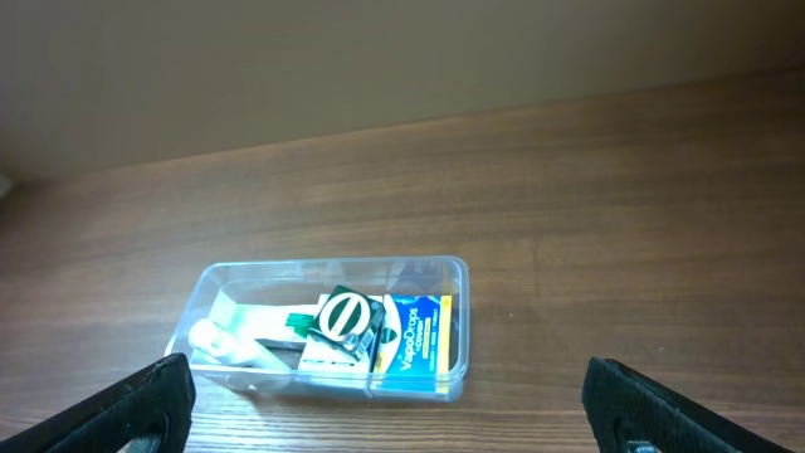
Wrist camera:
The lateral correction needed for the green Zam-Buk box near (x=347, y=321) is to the left.
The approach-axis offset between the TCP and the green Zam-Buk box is 0.281 metres.
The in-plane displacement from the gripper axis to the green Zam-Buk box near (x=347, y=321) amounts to 0.056 metres left and 0.203 metres down.
